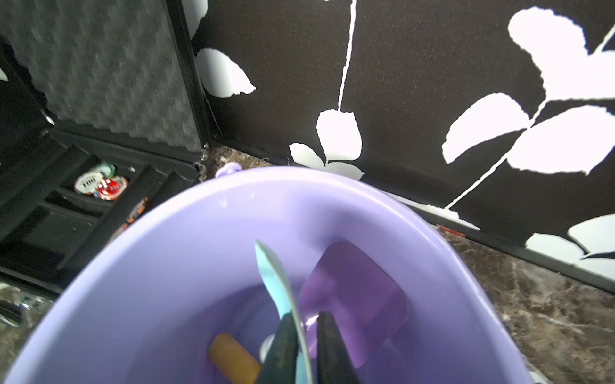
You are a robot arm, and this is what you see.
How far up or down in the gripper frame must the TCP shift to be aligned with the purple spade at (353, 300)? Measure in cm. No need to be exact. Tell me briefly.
Move 5 centimeters down.

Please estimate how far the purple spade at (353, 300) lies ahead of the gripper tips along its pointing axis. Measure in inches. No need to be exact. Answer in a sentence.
In the gripper's forward direction, the gap from the tips to the purple spade at (353, 300) measures 2 inches.

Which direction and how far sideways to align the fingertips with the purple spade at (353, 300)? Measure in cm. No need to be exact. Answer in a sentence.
The left-right offset of the purple spade at (353, 300) with respect to the end effector is 4 centimeters right.

